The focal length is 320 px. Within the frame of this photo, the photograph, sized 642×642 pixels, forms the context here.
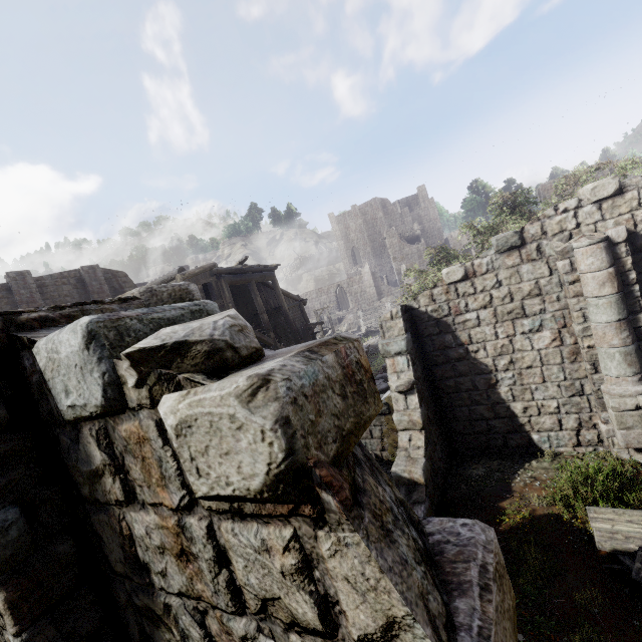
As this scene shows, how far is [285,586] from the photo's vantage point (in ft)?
3.92

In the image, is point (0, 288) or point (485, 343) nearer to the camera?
point (485, 343)

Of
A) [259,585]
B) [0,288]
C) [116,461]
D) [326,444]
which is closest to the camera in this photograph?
[326,444]

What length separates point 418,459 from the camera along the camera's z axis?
26.4 feet

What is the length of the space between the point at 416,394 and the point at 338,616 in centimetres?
820

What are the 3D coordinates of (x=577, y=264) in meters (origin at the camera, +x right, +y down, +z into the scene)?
(6.19, -1.37, 7.75)

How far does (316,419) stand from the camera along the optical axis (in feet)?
3.68

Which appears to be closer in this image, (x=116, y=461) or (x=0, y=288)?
(x=116, y=461)

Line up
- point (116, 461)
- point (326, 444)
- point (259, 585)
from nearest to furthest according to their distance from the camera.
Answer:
point (326, 444) < point (259, 585) < point (116, 461)

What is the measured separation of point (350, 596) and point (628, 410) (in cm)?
962

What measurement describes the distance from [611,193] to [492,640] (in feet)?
31.9

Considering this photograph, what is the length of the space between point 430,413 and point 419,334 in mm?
2416

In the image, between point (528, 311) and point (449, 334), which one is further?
point (449, 334)

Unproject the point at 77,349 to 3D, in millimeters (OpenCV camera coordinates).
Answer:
(-1103, 130, 1455)

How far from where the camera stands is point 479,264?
29.5ft

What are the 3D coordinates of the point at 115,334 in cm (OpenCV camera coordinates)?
(-93, 6, 146)

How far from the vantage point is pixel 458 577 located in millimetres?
1254

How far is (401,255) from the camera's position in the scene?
5597 cm

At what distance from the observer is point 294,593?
1181mm

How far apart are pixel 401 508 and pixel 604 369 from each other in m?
9.15

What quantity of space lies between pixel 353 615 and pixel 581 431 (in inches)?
413

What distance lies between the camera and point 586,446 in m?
8.70

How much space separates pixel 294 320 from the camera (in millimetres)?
25188
